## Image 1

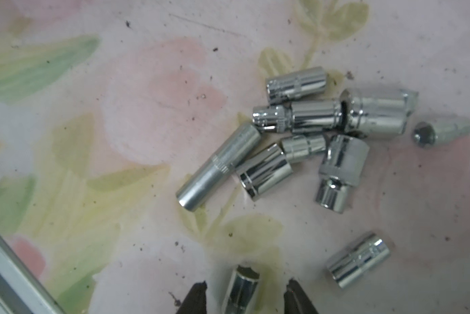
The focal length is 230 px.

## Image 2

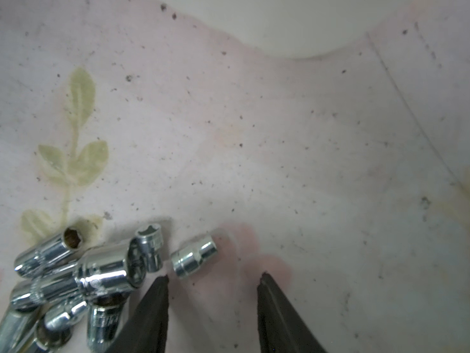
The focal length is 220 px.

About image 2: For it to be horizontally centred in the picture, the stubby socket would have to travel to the right.
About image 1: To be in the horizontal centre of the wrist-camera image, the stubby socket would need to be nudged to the left.
